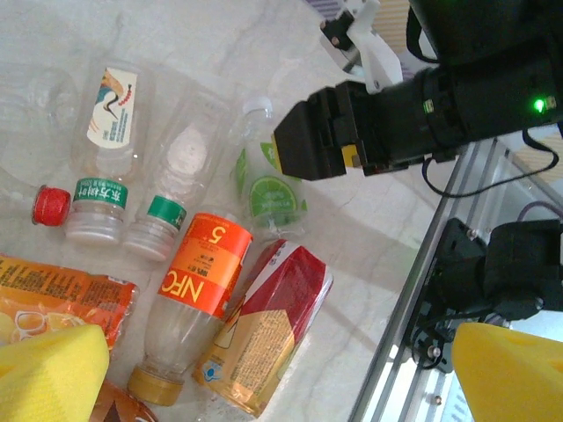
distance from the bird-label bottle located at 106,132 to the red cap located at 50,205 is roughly 7.1 centimetres
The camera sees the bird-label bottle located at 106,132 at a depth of 28.0 centimetres.
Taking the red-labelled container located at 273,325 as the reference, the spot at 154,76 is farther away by 10.3 centimetres.
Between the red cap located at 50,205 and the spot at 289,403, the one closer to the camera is the red cap located at 50,205.
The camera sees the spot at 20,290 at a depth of 22.5 centimetres.
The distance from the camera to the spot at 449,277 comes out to 41.0 centimetres.
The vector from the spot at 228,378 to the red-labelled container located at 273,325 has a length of 5.1 centimetres.
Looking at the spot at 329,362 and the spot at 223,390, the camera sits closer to the spot at 223,390.
